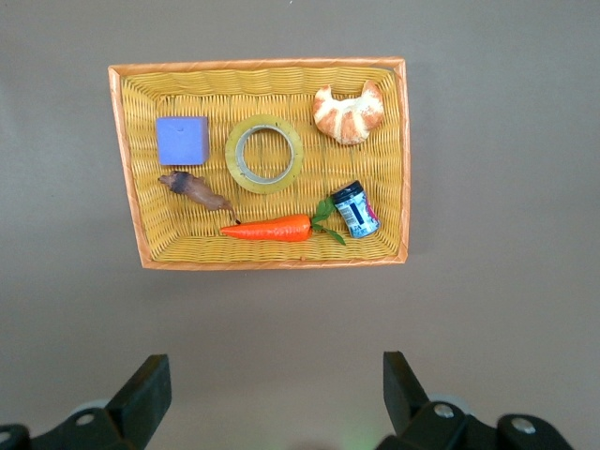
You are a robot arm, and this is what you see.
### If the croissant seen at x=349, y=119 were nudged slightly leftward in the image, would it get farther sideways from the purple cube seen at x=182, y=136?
No

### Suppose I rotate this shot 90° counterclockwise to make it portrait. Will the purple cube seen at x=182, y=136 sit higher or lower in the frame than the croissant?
Lower

